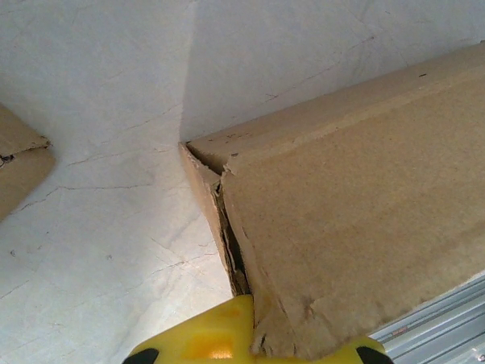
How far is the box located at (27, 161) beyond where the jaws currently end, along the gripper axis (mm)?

91 millimeters

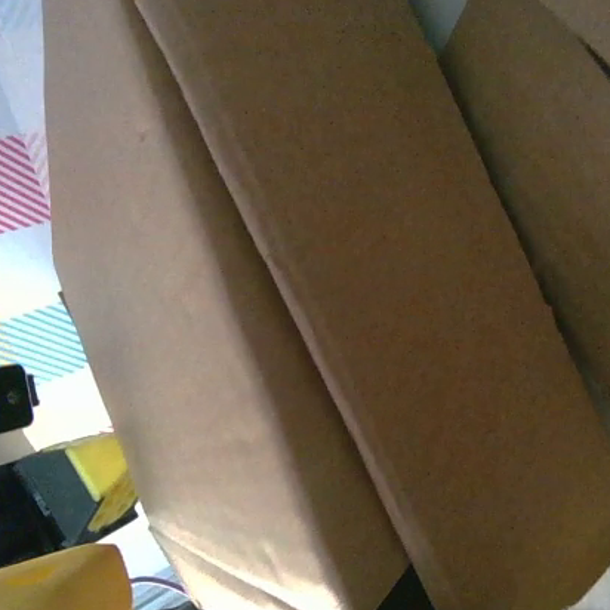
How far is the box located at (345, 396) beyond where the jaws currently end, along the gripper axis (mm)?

9 millimeters

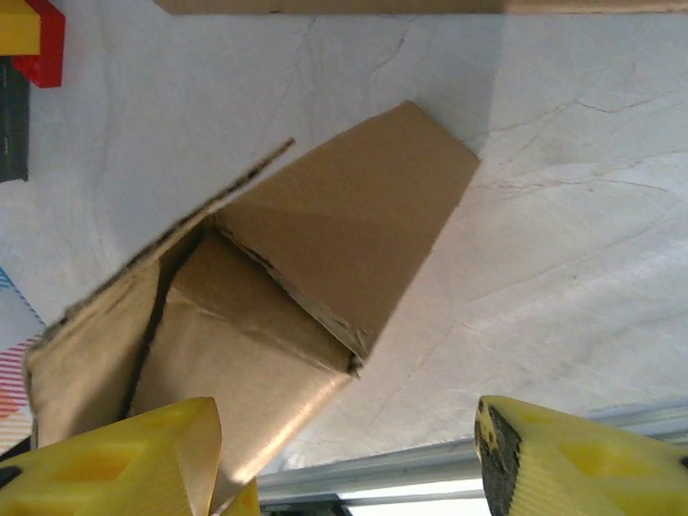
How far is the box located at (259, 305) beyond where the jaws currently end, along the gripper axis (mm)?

21 millimeters

